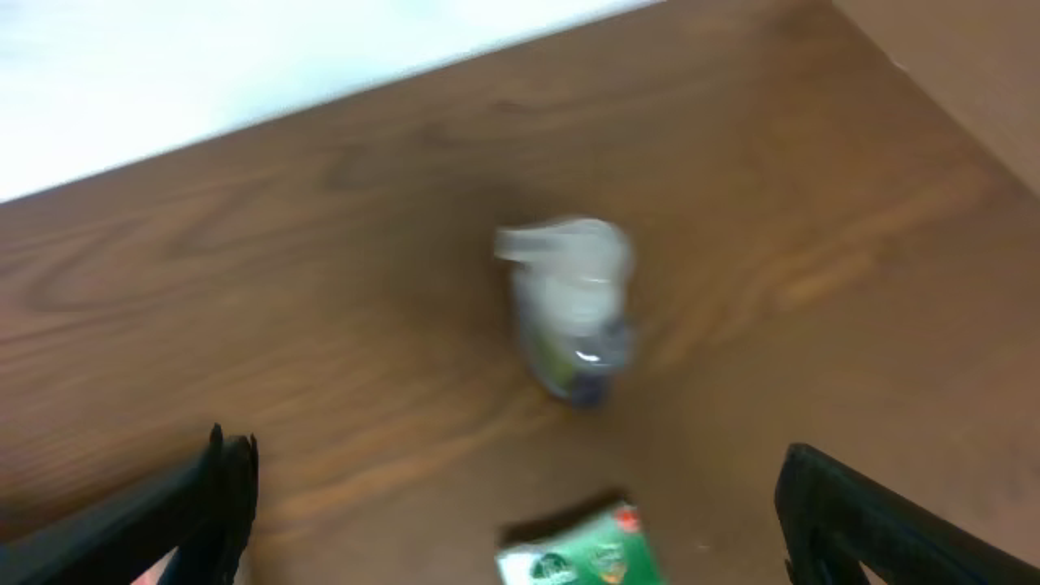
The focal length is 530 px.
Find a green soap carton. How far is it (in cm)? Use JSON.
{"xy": [593, 553], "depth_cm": 31.0}
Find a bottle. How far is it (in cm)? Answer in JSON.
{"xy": [572, 252], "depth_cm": 23.8}
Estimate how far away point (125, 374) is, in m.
0.38
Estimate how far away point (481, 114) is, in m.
0.48
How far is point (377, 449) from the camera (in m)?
0.36
